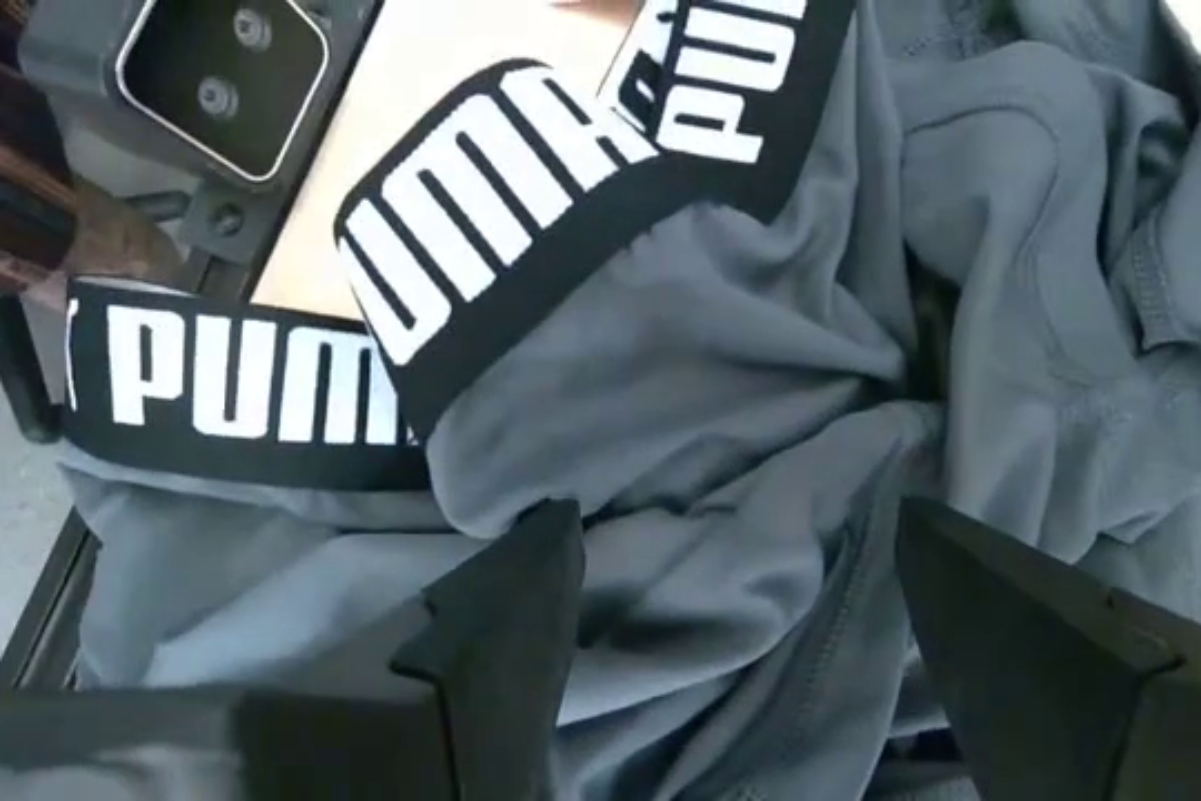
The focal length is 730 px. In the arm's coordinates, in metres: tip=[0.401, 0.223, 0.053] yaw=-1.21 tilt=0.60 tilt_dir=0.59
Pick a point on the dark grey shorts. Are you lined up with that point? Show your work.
Dark grey shorts: at (804, 401)
Where the gripper would land if lowered straight down: (757, 527)
Gap right in the picture ~ 0.008 m
Gap up in the picture ~ 0.022 m
Picture right, in the arm's axes = (cos(yaw), sin(yaw)) = (cos(-1.21), sin(-1.21)) = (0.353, -0.936)
Picture up, in the arm's axes = (-sin(yaw), cos(yaw)) = (0.936, 0.353)
Move = gap right * picture right + gap up * picture up = 0.008 * (0.353, -0.936) + 0.022 * (0.936, 0.353) = (0.023, 0.000) m
New position = tip + move = (0.401, 0.223) + (0.023, 0.000) = (0.424, 0.223) m
Length of the move = sqrt(0.023**2 + 0.000**2) = 0.023 m
Lined up (within 0.02 m)? 0.023 >= 0.02, so no
